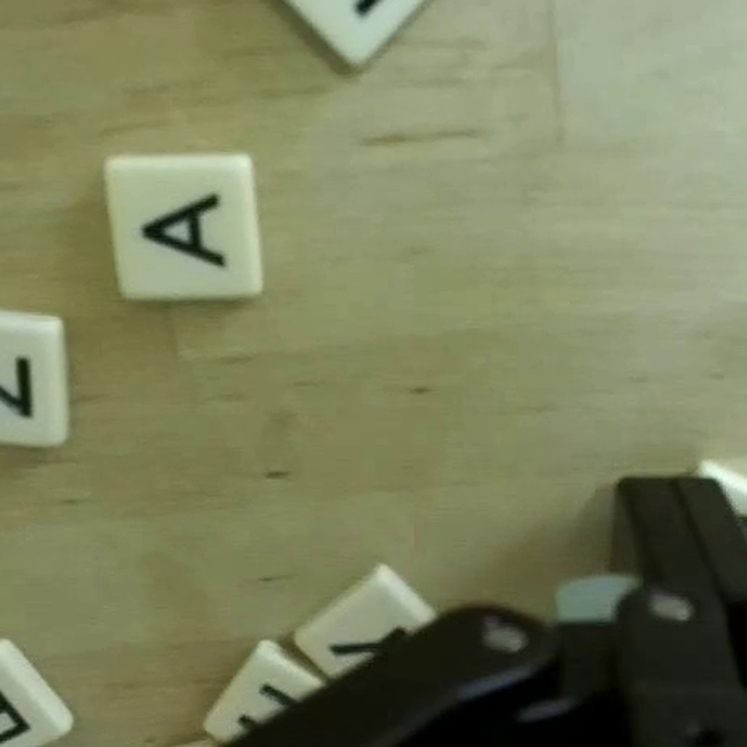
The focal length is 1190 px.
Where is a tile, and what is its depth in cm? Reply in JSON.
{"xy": [185, 212], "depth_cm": 15.5}
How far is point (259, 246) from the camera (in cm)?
16.0
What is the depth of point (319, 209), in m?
0.158
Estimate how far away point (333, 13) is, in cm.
14.4
